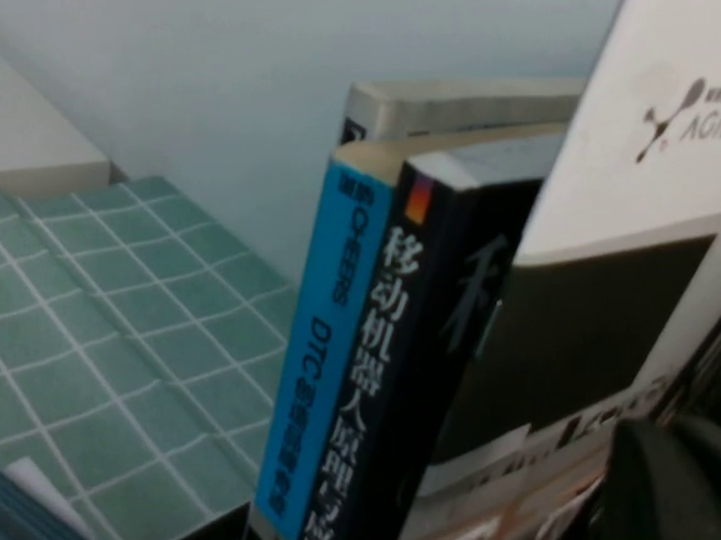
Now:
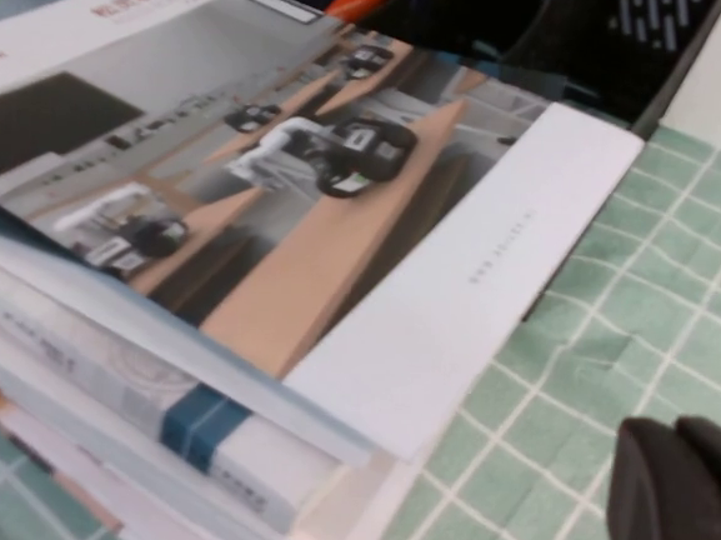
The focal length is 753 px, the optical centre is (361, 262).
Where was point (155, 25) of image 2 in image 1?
out of view
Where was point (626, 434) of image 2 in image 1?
on the gripper
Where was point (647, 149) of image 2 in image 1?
out of view
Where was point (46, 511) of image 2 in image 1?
out of view
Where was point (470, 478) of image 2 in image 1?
out of view
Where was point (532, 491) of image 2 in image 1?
out of view
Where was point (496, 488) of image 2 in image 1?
out of view
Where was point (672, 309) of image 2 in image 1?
out of view
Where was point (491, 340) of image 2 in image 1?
out of view
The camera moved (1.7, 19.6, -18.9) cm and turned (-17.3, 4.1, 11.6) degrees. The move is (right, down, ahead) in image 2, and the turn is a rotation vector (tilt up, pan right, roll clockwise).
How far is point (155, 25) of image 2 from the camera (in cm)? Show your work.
Same point in image 1: out of view, so can't triangulate
Depth ≈ 38.7 cm
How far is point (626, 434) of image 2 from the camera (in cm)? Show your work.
Same point in image 1: it moves with the camera, so can't triangulate
Depth ≈ 11.0 cm
